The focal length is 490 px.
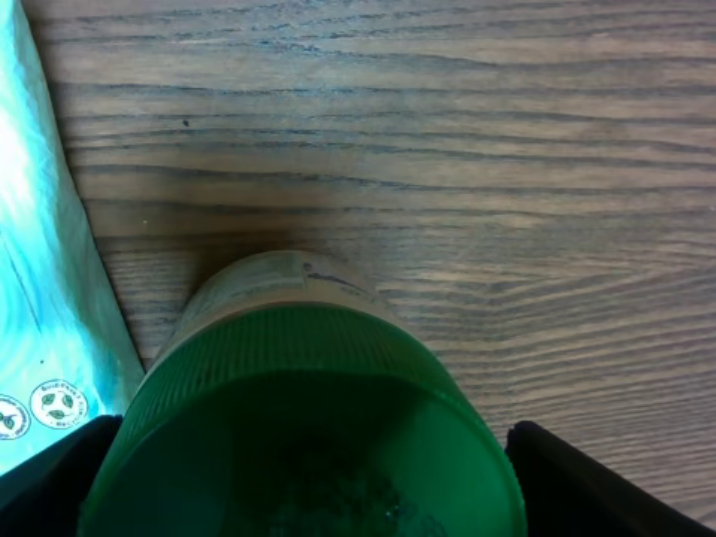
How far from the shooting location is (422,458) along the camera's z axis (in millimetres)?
65

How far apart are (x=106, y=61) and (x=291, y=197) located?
6.1 centimetres

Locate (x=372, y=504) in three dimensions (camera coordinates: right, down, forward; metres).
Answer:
(0.002, 0.031, 0.064)

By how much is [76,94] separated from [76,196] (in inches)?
1.07

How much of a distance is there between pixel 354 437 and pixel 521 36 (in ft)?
0.421

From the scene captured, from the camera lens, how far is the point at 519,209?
153 mm

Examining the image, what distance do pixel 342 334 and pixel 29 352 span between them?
0.297ft

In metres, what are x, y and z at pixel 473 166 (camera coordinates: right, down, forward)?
(0.034, -0.031, 0.147)

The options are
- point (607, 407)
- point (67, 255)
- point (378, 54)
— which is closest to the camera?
point (67, 255)

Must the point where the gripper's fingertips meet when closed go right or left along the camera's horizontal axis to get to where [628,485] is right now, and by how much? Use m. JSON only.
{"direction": "right", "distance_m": 0.045}

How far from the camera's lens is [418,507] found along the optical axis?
66 mm

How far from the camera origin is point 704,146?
0.526ft

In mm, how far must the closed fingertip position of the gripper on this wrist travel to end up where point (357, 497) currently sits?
33

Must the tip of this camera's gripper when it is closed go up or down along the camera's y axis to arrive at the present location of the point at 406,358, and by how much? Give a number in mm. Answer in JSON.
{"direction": "up", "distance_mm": 21}

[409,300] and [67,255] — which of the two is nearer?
[67,255]

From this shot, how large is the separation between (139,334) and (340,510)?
0.100 meters

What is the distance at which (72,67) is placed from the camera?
12.1 centimetres

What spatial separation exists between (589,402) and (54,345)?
16.8cm

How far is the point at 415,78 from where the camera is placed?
13.9 centimetres

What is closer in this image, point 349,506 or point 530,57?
point 349,506

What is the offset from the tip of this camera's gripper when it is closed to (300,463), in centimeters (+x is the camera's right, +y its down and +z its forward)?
(0.0, -0.9, -3.3)

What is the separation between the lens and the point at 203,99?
0.129 m

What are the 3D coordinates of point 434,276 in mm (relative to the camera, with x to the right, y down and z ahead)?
(23, 3, 152)

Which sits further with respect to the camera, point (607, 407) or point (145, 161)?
point (607, 407)

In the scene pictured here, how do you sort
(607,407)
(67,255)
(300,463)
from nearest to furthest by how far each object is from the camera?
(300,463) → (67,255) → (607,407)

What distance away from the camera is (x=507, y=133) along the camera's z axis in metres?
0.147

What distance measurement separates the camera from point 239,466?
0.060 meters
